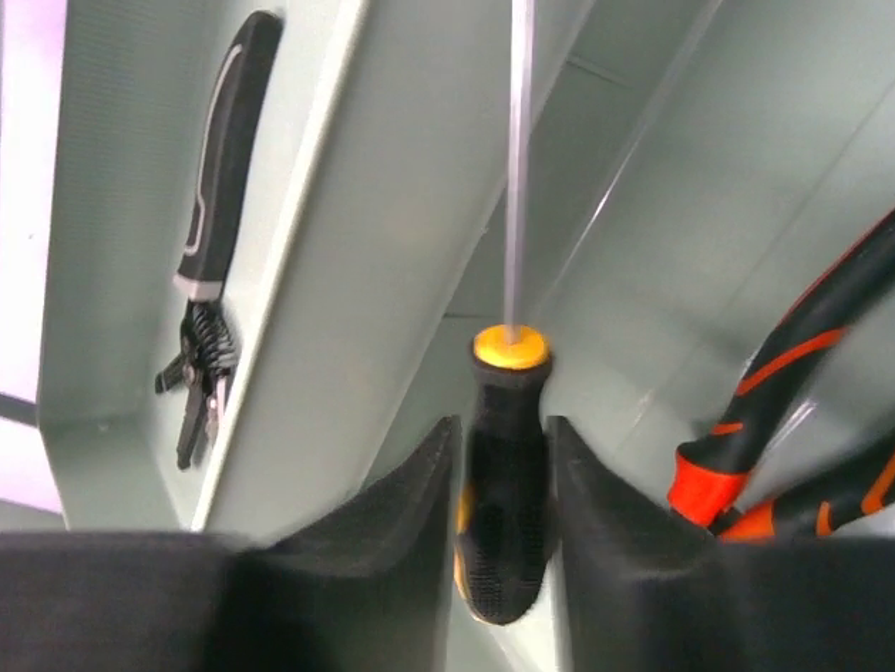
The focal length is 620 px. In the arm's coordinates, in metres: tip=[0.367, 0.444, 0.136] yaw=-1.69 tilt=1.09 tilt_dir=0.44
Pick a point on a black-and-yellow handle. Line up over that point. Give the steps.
Black-and-yellow handle: at (502, 526)
Going straight down, the gripper lands at: (709, 394)
Offset right in the picture ≈ 0.015 m (as if seen from straight overhead; perspective puts the point's pixel left of the landing spot)
Offset up in the picture ≈ -0.017 m
Picture right, in the arm's axes = (cos(yaw), sin(yaw)) = (cos(-1.69), sin(-1.69)) = (-0.119, -0.993)
Picture up, in the arm's axes = (-sin(yaw), cos(yaw)) = (0.993, -0.119)
Move = offset right × picture right + offset up × picture up = 0.015 × (-0.119, -0.993) + (-0.017) × (0.993, -0.119) = (-0.019, -0.013) m
New position = tip + move = (0.367, 0.444) + (-0.019, -0.013) = (0.348, 0.431) m
Distance to move = √((-0.019)² + (-0.013)²) = 0.023 m
Already lined up (within 0.02 m)? 0.023 ≥ 0.02, so no
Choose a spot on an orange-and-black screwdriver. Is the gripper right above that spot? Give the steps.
Orange-and-black screwdriver: at (716, 459)
Going straight down, the gripper lands at: (709, 394)
Offset right in the picture ≈ 0.010 m
Offset up in the picture ≈ -0.020 m
Picture right, in the arm's axes = (cos(yaw), sin(yaw)) = (cos(-1.69), sin(-1.69)) = (-0.119, -0.993)
Picture up, in the arm's axes = (-sin(yaw), cos(yaw)) = (0.993, -0.119)
Move = offset right × picture right + offset up × picture up = 0.010 × (-0.119, -0.993) + (-0.020) × (0.993, -0.119) = (-0.021, -0.008) m
New position = tip + move = (0.367, 0.444) + (-0.021, -0.008) = (0.346, 0.436) m
Distance to move = √((-0.021)² + (-0.008)²) = 0.022 m
Lined up (within 0.02 m)? 0.022 ≥ 0.02, so no
